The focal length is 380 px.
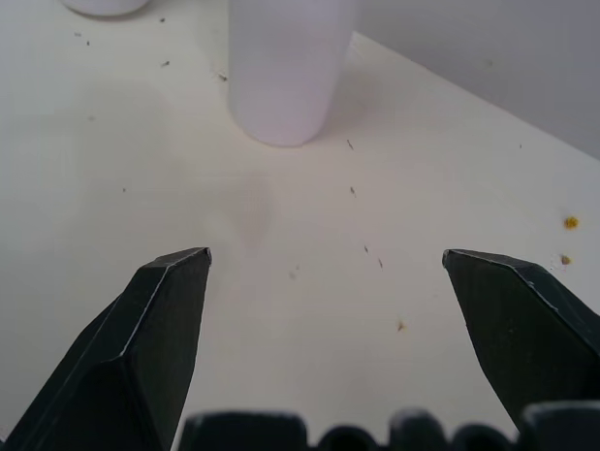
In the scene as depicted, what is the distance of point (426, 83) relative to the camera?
380 millimetres

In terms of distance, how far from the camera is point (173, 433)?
0.072 metres

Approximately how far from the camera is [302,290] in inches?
9.50

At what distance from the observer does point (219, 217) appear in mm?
256

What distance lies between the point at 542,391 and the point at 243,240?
0.661 ft

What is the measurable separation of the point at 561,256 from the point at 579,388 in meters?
0.294

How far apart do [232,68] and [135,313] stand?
22.6 centimetres

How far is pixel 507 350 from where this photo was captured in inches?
3.03

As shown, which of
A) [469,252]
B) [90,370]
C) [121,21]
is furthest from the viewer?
[121,21]

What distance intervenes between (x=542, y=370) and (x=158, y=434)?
2.70 inches

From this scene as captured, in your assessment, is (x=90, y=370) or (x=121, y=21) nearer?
(x=90, y=370)

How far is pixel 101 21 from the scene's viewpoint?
0.320 m

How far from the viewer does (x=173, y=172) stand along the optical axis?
0.265 metres

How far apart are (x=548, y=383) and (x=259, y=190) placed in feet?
0.740

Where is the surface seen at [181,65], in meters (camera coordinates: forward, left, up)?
(0.316, 0.099, 0.134)

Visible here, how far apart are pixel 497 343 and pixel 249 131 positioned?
236 millimetres

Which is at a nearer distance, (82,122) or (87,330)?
(87,330)

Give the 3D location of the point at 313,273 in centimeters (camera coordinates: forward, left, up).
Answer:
(24.9, -0.9, -3.1)

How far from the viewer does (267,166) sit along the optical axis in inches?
11.27

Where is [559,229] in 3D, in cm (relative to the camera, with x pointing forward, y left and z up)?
(32.0, -21.8, -0.3)

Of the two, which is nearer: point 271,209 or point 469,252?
point 469,252

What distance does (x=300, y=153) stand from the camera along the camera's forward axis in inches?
11.77

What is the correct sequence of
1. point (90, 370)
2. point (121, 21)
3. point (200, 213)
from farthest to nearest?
point (121, 21) → point (200, 213) → point (90, 370)
